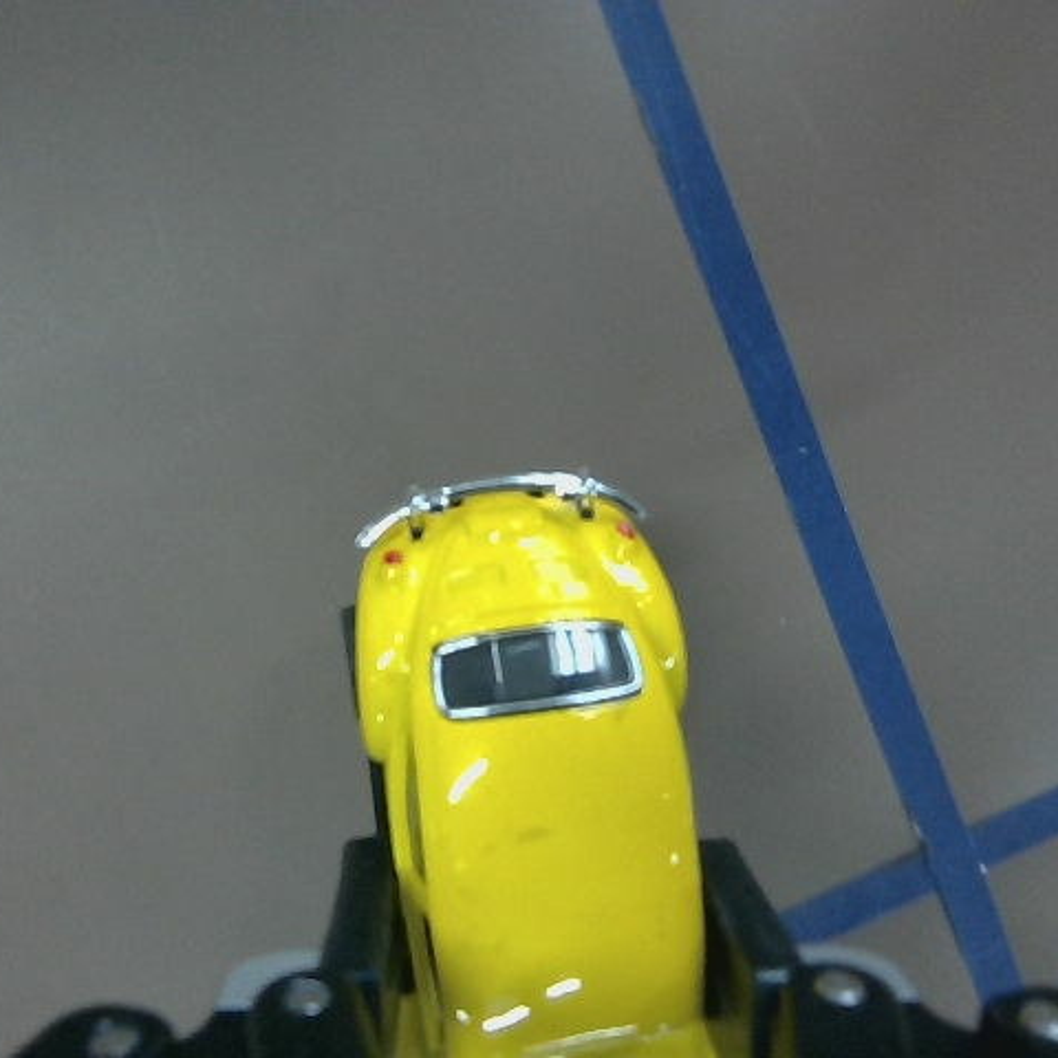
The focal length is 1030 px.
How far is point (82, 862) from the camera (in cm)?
19.1
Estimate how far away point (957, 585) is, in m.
0.201
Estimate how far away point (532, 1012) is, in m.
0.129
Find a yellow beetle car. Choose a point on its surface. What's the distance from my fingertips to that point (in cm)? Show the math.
Where the fingertips would meet: at (540, 898), depth ≈ 16.0 cm
Yellow beetle car: at (521, 649), depth ≈ 13.4 cm
Ahead = object depth - fingertip depth = 13.4 - 16.0 = -2.6 cm
Right of the fingertips ≈ -0.4 cm
Down from the fingertips ≈ -4.2 cm
Straight-line distance = √(ahead² + right² + down²) = √((-2.6)² + (-0.4)² + (-4.2)²) = 5.0 cm
